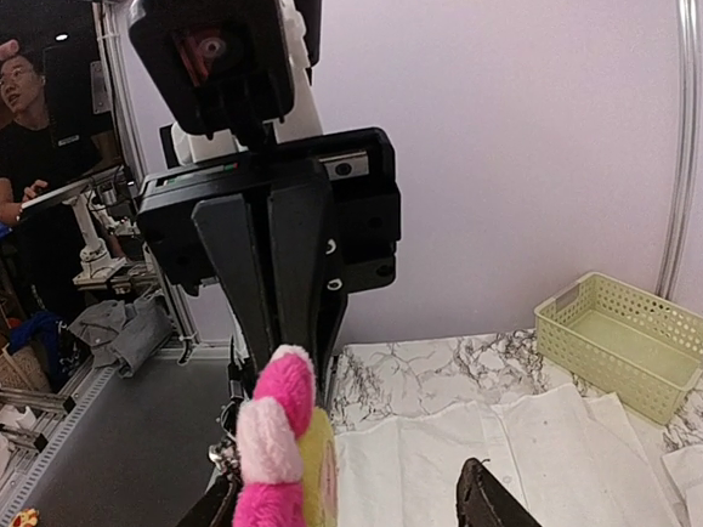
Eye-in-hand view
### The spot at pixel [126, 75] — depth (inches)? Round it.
24 in

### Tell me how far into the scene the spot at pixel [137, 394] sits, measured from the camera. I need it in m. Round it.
0.71 m

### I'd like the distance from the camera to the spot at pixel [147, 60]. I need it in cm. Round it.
8 cm

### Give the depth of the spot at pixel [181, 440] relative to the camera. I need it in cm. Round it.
59 cm

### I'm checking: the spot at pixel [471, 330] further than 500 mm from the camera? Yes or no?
Yes

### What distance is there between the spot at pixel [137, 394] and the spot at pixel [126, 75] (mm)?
599 mm

